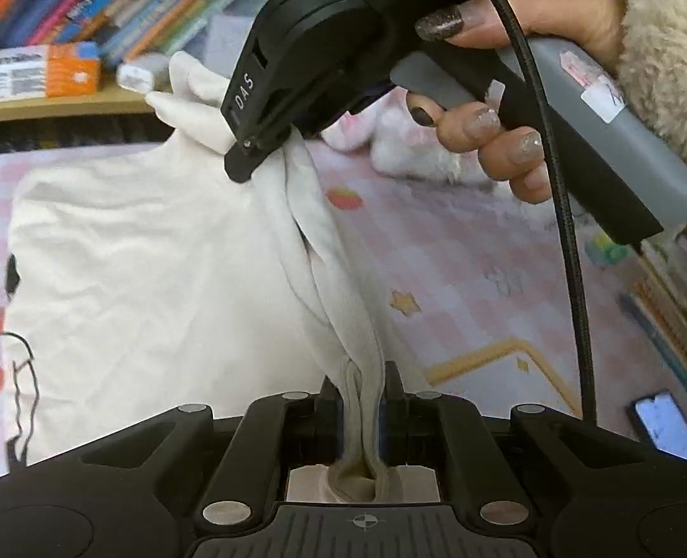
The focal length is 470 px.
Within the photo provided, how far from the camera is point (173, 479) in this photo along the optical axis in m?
0.069

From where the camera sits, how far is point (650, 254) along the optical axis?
463 millimetres

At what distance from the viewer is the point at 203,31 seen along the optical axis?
1.503ft

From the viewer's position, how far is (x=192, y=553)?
5.2cm

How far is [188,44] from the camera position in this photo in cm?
46.3

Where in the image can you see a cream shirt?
[144, 242]

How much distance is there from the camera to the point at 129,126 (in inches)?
17.66

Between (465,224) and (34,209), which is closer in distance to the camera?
(34,209)

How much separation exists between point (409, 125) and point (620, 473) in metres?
0.458

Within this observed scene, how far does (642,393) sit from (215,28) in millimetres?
570

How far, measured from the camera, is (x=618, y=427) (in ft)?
1.095

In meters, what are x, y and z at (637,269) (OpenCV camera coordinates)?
(0.371, -0.009, 0.517)

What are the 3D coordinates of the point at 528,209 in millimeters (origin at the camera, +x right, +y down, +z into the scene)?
(227, -84, 549)

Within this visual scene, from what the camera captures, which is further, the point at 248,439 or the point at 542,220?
the point at 542,220

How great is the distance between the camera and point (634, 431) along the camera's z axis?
33.5cm

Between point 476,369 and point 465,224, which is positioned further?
point 465,224

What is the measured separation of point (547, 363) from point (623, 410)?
87 mm

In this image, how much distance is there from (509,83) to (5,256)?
0.348 metres
